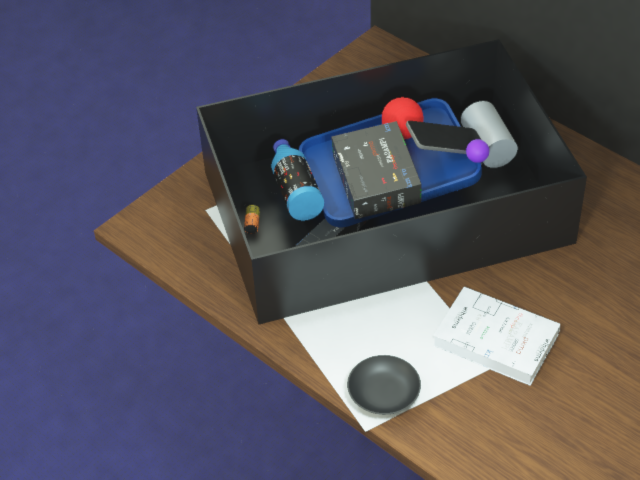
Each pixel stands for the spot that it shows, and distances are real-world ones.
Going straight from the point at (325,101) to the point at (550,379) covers 0.70 m.
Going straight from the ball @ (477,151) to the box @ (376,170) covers 0.19 m.
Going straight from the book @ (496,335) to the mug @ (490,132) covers 0.44 m.
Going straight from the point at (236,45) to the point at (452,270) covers 2.12 m.
